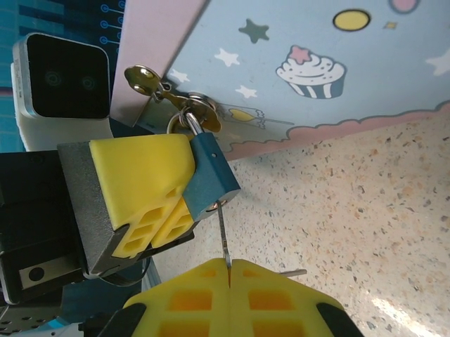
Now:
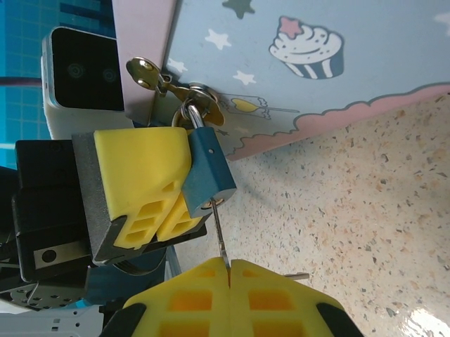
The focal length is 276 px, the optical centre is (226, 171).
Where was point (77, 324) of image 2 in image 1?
out of view
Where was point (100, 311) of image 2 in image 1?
[79, 329]
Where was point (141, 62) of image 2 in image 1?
moved
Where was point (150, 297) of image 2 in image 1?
on the gripper
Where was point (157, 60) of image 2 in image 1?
moved
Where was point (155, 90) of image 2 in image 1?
moved
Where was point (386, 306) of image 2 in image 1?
[366, 320]
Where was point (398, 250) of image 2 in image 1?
[375, 272]
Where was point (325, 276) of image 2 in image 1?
hidden
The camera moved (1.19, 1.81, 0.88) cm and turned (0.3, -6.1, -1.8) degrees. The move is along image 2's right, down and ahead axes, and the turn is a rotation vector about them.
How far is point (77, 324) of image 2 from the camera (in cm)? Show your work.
Match in image 1: out of view, so can't triangulate
Estimated depth ≈ 41.7 cm
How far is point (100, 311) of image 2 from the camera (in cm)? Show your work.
Match in image 1: (79, 329)
Lens distortion: small
Corrected for the turn = (79, 329) rotated by (-0.3, 6.1, 1.8) degrees = (110, 319)
Parallax in x = 110 - 100 = 10 px
Pixels from centre = 110 - 226 = -116 px
Depth = (focal length · move right - pixels from centre · move ahead) / parallax = (276 · 1.19 - (-116) · 0.88) / 10 = (328.44 - (-102.08)) / 10 = 430.52 / 10 = 43.1 cm
